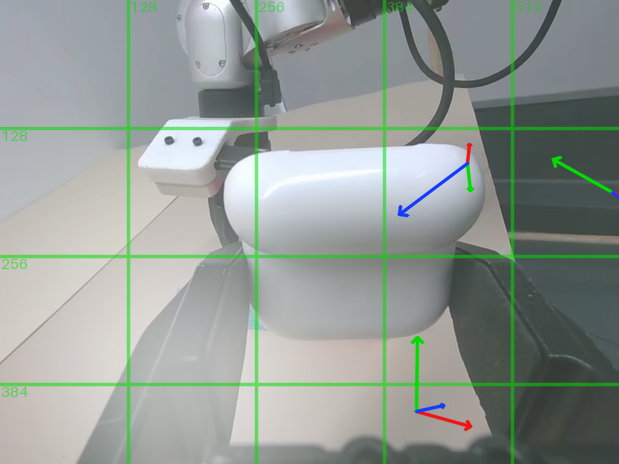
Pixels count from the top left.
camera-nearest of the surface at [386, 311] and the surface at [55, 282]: the surface at [386, 311]
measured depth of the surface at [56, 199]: 26.0 in
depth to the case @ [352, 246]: 2.9 in
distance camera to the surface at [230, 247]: 3.6 in
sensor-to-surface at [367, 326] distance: 3.6 in
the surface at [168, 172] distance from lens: 8.6 in
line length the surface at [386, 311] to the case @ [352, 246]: 0.9 in
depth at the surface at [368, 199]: 2.8 in
